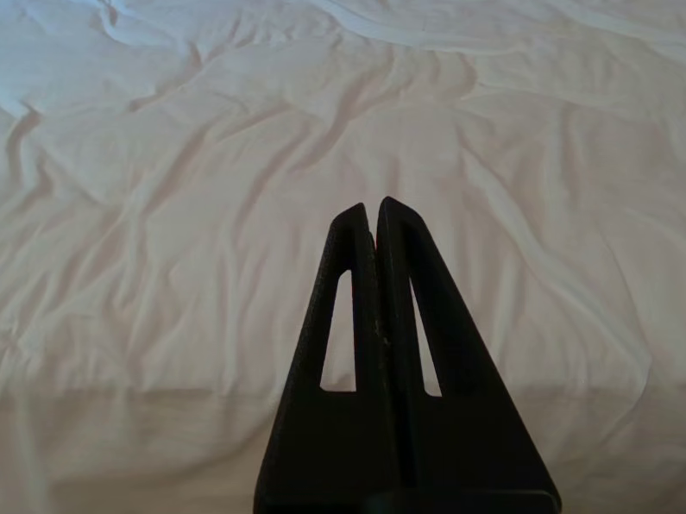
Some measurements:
Q1. the depth at the spot at (52, 181)? A rough figure will do.
A1. approximately 46 centimetres

Q2. Under 100 centimetres from the camera, the spot at (324, 88)? Write 1 for yes and 0 for no.
A2. 1

Q3. Which is nearer to the camera, would you say: the spot at (210, 277) or the spot at (362, 20)?
A3. the spot at (210, 277)

Q4. Distance of the spot at (561, 361) from camera < 18 centimetres? Write 1 for yes and 0 for no.
A4. 0

